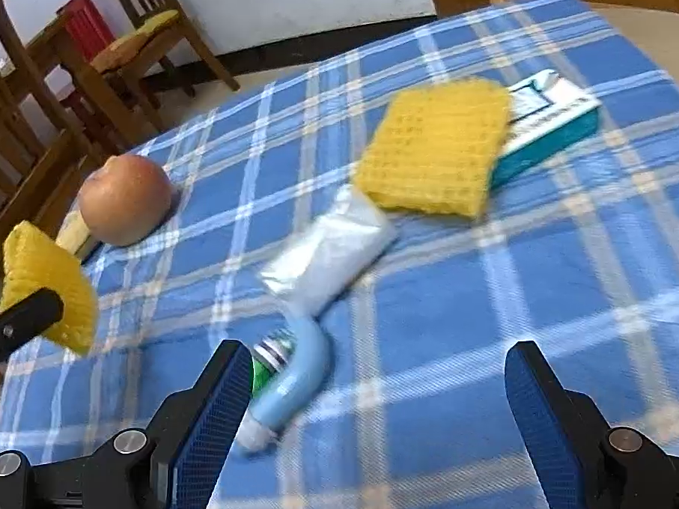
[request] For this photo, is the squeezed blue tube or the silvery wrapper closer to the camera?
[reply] squeezed blue tube
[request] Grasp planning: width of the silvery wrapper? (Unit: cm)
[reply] 3.4
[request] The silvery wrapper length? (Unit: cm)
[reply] 6.5
